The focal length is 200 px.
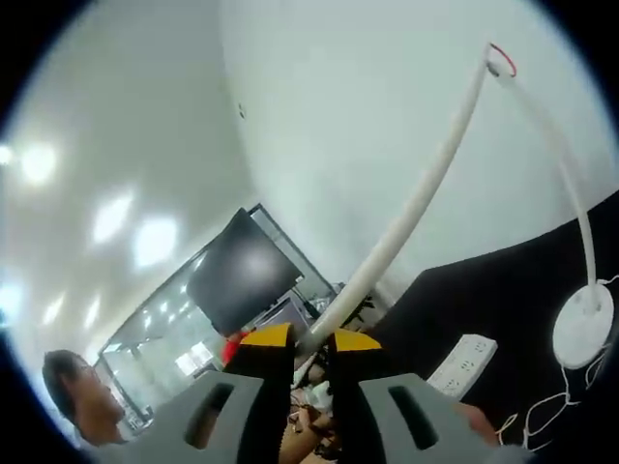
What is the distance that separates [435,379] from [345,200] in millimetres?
955

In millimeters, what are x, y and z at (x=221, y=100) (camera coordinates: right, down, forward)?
(-729, -1096, 1292)

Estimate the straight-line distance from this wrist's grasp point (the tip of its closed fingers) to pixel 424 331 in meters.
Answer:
0.539

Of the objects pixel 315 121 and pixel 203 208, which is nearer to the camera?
pixel 315 121

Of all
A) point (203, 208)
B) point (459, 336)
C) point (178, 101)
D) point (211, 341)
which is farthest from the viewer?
point (211, 341)

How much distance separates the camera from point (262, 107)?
1082 millimetres

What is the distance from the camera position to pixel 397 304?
80.8 cm

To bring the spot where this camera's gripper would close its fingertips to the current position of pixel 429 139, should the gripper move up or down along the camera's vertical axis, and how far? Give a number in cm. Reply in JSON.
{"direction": "up", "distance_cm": 32.7}

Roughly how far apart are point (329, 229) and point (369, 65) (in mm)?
1217

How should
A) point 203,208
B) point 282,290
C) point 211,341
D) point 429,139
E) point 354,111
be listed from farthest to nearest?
point 211,341, point 203,208, point 282,290, point 354,111, point 429,139

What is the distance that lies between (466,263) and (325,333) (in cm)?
73.0

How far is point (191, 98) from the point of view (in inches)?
42.29

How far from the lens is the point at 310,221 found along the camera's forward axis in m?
1.768

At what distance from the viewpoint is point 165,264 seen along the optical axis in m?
2.364

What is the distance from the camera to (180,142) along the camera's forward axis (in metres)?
1.333

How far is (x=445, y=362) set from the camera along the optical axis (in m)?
0.297

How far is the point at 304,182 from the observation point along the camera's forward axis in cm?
135.2

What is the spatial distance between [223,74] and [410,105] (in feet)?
4.655

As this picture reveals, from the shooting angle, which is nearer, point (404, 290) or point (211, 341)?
point (404, 290)

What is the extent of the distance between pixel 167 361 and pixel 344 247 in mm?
3725

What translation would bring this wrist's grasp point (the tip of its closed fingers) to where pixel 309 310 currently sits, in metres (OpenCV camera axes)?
(-0.025, 0.566, 1.470)

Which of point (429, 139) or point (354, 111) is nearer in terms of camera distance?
point (429, 139)

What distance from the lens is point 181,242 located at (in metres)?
2.342

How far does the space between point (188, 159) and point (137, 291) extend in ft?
7.239

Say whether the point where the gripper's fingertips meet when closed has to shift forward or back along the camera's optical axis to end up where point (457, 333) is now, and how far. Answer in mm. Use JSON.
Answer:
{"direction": "forward", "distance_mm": 236}

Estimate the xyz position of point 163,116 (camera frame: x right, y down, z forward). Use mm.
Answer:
(-1066, -860, 1020)

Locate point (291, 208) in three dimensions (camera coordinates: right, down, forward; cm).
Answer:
(-18.2, -25.1, 194.5)
